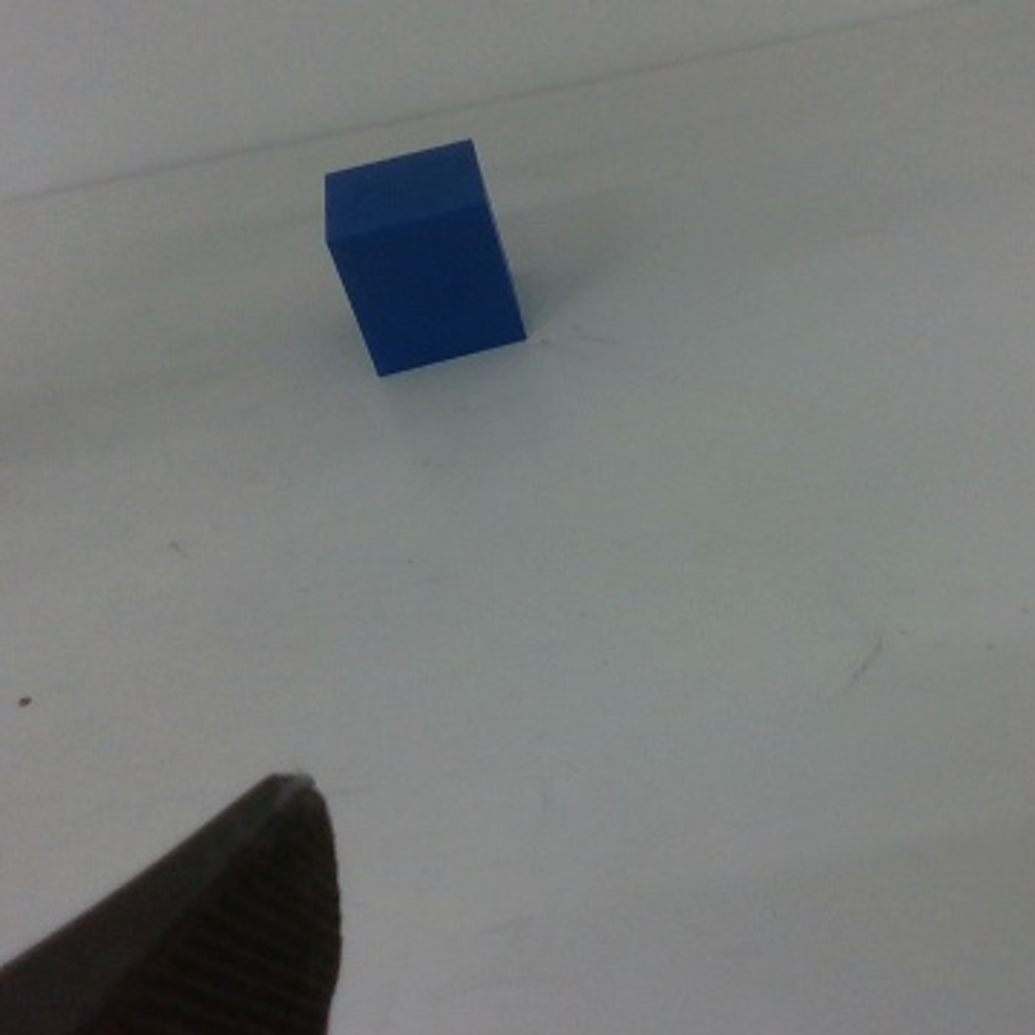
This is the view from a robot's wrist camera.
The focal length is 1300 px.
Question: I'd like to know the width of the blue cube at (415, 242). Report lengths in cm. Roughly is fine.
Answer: 5

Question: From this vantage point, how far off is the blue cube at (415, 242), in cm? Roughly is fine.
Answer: 41

